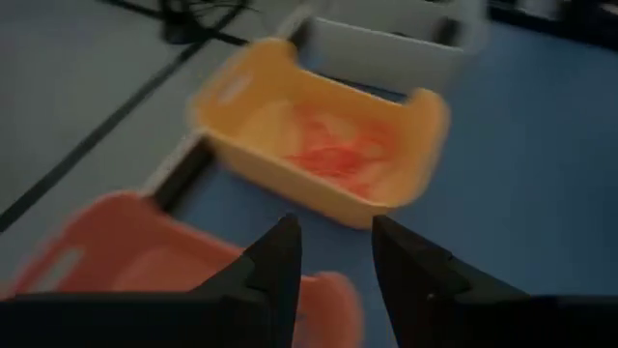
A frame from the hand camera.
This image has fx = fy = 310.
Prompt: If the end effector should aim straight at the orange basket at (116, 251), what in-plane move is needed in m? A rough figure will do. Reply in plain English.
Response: Jog 0.17 meters left and 0.09 meters down.

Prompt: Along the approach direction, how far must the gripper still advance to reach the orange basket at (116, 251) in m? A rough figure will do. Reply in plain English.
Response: 0.12 meters from the fingertips.

